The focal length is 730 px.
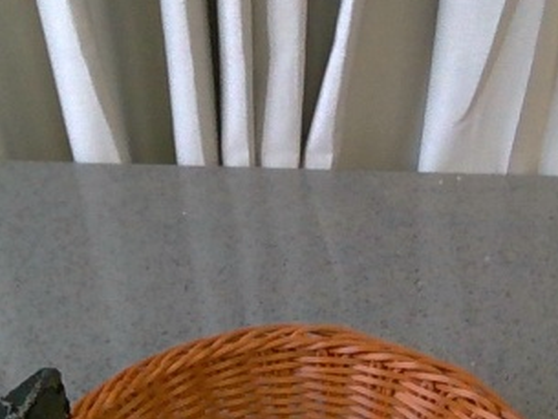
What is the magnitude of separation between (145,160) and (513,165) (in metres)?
0.327

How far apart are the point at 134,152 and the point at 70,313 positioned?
22.5 centimetres

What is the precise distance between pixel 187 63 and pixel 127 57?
0.075 m

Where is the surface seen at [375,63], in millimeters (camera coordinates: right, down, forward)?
(77, -116, 577)

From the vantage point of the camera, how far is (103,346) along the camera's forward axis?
0.451 meters

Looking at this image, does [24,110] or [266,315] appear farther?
[24,110]

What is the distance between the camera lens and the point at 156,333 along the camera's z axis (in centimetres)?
45.9

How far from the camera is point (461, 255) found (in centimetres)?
51.6

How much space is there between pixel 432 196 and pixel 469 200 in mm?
29

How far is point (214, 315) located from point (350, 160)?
217 millimetres

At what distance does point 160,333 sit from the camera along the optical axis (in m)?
0.459

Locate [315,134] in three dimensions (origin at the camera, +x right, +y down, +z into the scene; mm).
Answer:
(31, -62, 607)

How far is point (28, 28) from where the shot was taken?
627 millimetres

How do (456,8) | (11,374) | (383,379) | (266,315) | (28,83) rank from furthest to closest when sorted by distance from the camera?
(28,83) → (456,8) → (266,315) → (11,374) → (383,379)

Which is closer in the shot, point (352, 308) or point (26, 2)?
point (352, 308)

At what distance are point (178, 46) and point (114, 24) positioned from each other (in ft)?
0.232

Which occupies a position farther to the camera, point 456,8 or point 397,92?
point 397,92

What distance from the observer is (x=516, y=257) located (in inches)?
20.13

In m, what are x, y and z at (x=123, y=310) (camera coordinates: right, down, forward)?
(-0.102, 0.066, 0.481)

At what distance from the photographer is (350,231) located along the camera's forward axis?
54.7 cm

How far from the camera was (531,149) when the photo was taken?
0.599 m

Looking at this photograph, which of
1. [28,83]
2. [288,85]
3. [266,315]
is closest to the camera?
[266,315]

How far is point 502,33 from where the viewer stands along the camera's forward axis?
0.529 m
